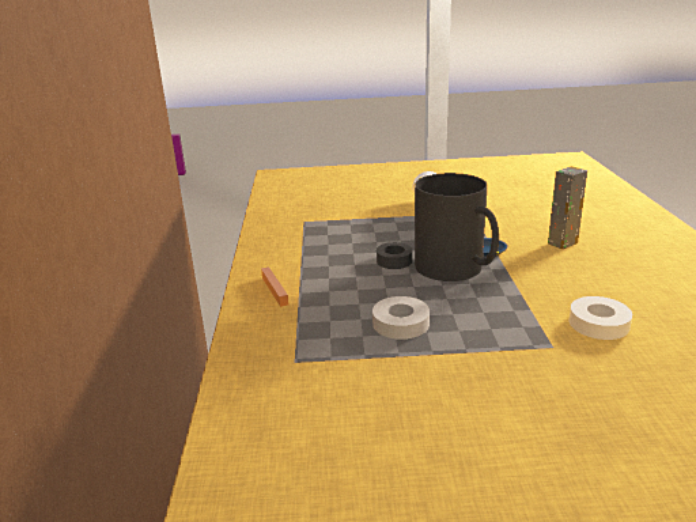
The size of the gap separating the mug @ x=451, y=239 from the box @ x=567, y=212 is 5 in.
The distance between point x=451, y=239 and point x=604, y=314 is 8 in.
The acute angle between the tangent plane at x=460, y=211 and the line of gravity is 0 degrees.
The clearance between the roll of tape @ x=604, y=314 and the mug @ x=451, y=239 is 5 in.
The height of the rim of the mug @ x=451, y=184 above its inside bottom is 5 in.
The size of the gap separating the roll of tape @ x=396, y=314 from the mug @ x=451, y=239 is 4 in.
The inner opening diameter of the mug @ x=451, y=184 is 4 in.
